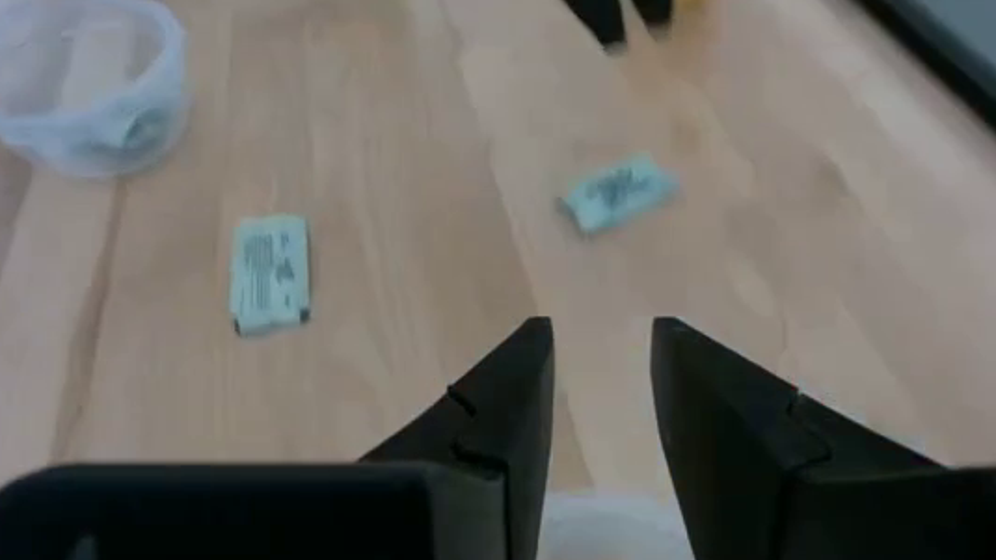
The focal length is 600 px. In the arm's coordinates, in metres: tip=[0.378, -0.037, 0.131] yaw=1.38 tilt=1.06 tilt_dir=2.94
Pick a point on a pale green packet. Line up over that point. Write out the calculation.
Pale green packet: pixel (270, 261)
Spot straight below the gripper: (563, 535)
Offset right in the image ≈ -0.133 m
Offset up in the image ≈ 0.112 m
Image right, in the arm's axes = (cos(yaw), sin(yaw)) = (cos(1.38), sin(1.38)) = (0.190, 0.982)
Image up, in the arm's axes = (-sin(yaw), cos(yaw)) = (-0.982, 0.190)
Move = offset right × image right + offset up × image up = -0.133 × (0.190, 0.982) + 0.112 × (-0.982, 0.190) = (-0.135, -0.109) m
Target = tip + move = (0.378, -0.037) + (-0.135, -0.109) = (0.243, -0.146) m
Length of the move = √((-0.135)² + (-0.109)²) = 0.174 m
Lined up to begin with (within 0.02 m)? 0.174 ≥ 0.02, so no
